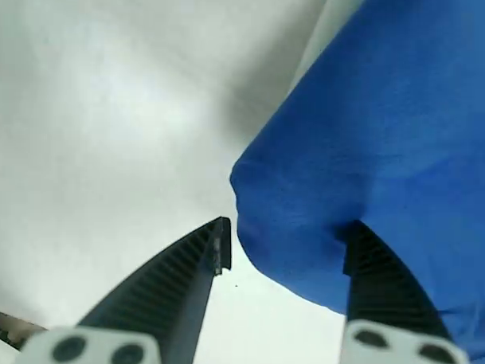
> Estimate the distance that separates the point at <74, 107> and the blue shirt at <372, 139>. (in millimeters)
Looks like 129mm.
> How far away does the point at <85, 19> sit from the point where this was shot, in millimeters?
The camera is 147mm from the point at <85, 19>.
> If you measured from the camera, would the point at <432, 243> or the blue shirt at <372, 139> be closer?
The blue shirt at <372, 139>, it seems.
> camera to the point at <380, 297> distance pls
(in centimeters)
It's about 9.0cm away.
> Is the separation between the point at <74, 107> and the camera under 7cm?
no
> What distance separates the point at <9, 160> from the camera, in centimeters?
18.2cm.
